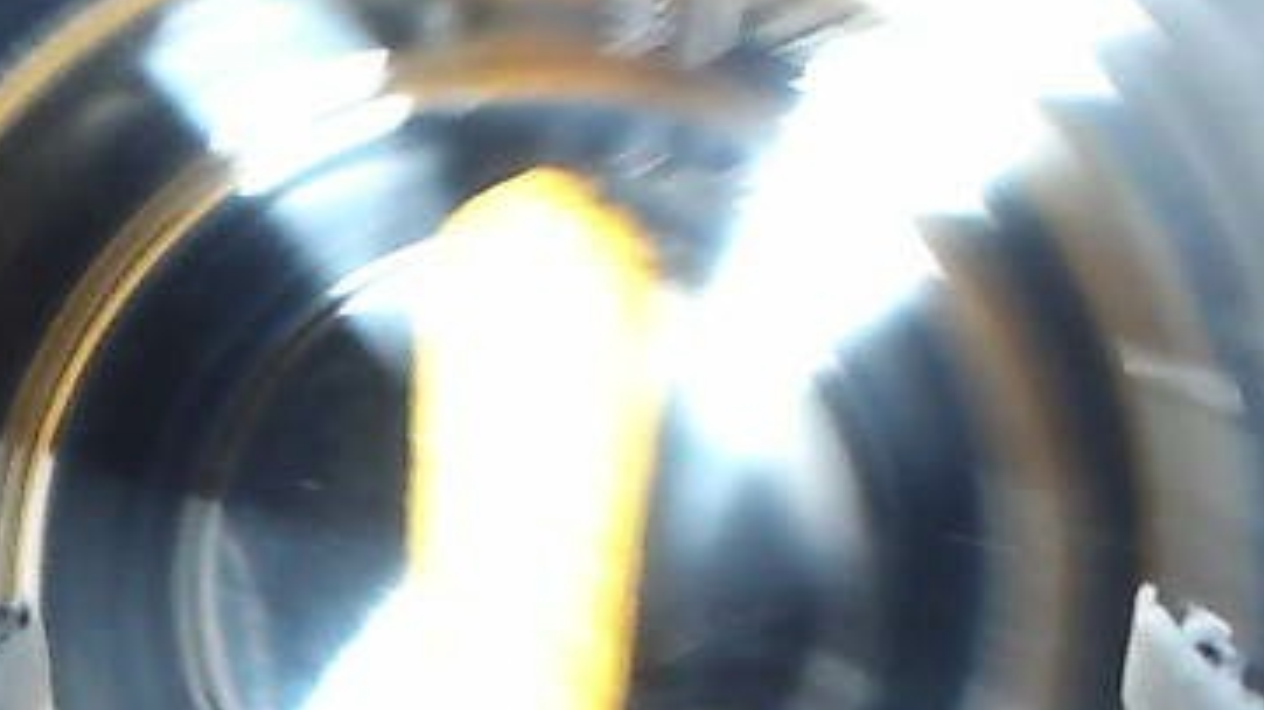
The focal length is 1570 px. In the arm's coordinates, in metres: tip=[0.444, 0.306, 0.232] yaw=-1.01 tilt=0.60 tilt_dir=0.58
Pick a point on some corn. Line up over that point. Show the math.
Corn: at (523, 561)
Going straight down, the gripper lands at: (617, 681)
Gap right in the image ≈ -0.016 m
Gap up in the image ≈ 0.020 m
Image right, in the arm's axes = (cos(yaw), sin(yaw)) = (cos(-1.01), sin(-1.01)) = (0.532, -0.847)
Image up, in the arm's axes = (-sin(yaw), cos(yaw)) = (0.847, 0.532)
Move = gap right * image right + gap up * image up = -0.016 * (0.532, -0.847) + 0.020 * (0.847, 0.532) = (0.008, 0.024) m
Goal = tip + move = (0.444, 0.306) + (0.008, 0.024) = (0.452, 0.330) m
Length of the move = sqrt(0.008^2 + 0.024^2) = 0.025 m
Lined up to begin with (within 0.02 m)? 0.025 >= 0.02, so no
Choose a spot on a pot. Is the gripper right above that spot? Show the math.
Pot: at (821, 438)
Going straight down, the gripper lands at: (617, 681)
Gap right in the image ≈ 0.039 m
Gap up in the image ≈ 0.050 m
Image right, in the arm's axes = (cos(yaw), sin(yaw)) = (cos(-1.01), sin(-1.01)) = (0.532, -0.847)
Image up, in the arm's axes = (-sin(yaw), cos(yaw)) = (0.847, 0.532)
Move = gap right * image right + gap up * image up = 0.039 * (0.532, -0.847) + 0.050 * (0.847, 0.532) = (0.063, -0.006) m
Goal = tip + move = (0.444, 0.306) + (0.063, -0.006) = (0.507, 0.300) m
Length of the move = sqrt(0.063^2 + (-0.006)^2) = 0.063 m
Lined up (within 0.02 m)? 0.063 >= 0.02, so no
